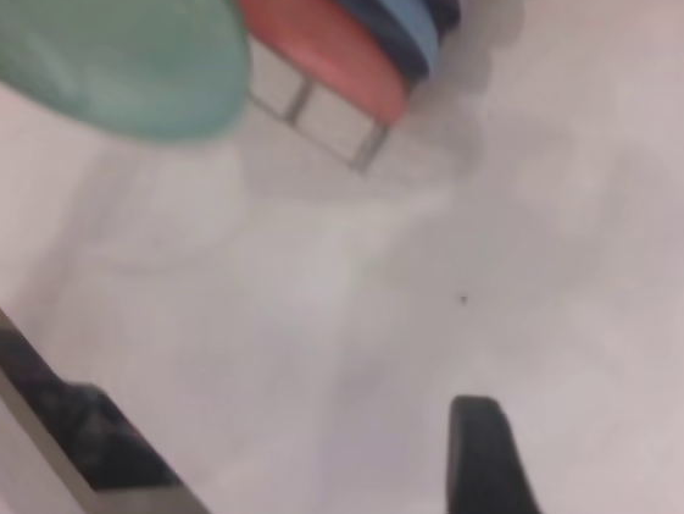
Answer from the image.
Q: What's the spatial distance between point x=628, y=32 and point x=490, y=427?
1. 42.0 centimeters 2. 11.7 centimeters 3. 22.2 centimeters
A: 1
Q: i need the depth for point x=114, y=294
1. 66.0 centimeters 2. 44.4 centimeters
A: 1
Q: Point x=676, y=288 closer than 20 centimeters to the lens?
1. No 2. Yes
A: 1
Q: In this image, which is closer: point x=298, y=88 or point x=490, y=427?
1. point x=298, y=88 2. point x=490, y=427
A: 2
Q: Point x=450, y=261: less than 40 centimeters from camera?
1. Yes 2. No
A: 2
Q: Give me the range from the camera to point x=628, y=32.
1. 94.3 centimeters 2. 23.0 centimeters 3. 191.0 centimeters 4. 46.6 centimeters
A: 4
